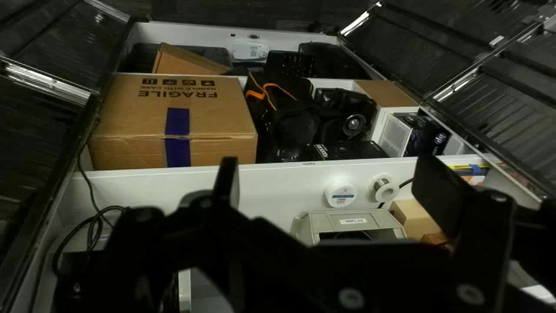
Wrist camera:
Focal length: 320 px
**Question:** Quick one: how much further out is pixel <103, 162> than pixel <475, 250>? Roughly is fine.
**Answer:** ~55cm.

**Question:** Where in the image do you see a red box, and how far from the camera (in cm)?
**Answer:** No red box in view, so I can't say.

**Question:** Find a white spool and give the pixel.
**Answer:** <339, 193>

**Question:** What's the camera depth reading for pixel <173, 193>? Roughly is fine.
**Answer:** ~59cm.

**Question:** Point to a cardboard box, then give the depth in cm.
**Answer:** <143, 117>, 68cm

